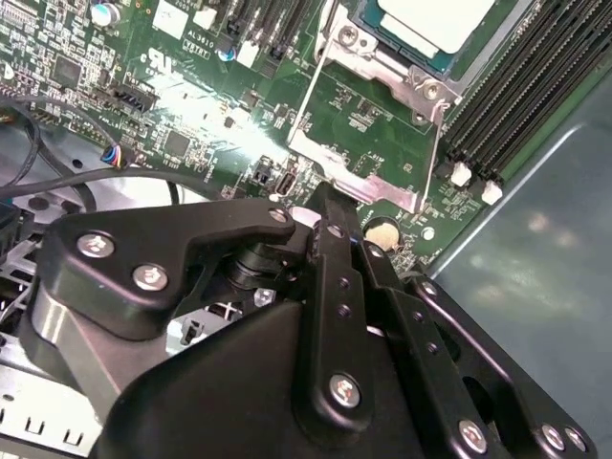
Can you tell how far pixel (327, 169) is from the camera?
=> 0.145 meters
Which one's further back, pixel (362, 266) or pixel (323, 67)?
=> Pixel (323, 67)
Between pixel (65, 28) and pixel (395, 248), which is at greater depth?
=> Pixel (395, 248)
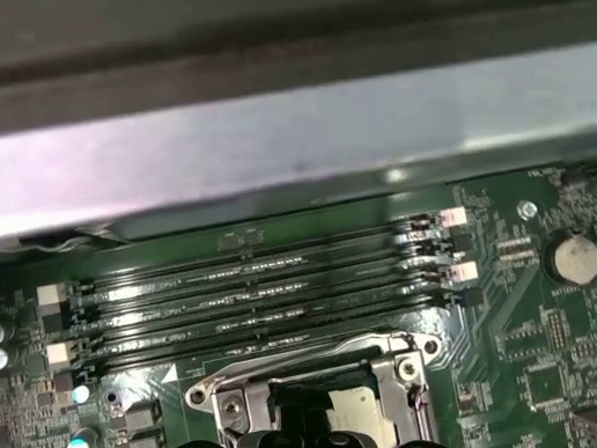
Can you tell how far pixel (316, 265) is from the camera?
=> 0.183 meters
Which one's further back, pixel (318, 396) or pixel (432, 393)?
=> Pixel (432, 393)
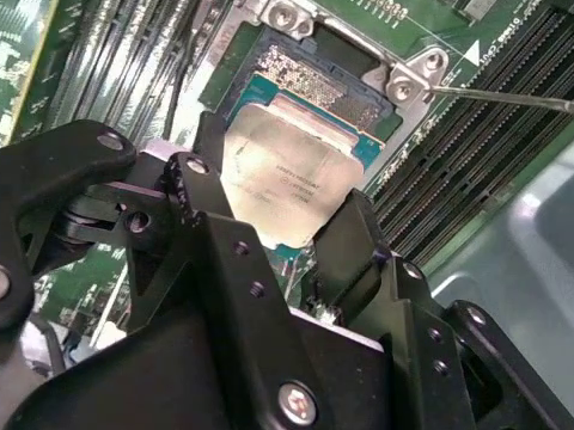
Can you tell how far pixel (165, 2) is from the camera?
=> 0.143 meters
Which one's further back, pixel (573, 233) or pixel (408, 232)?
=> Pixel (408, 232)
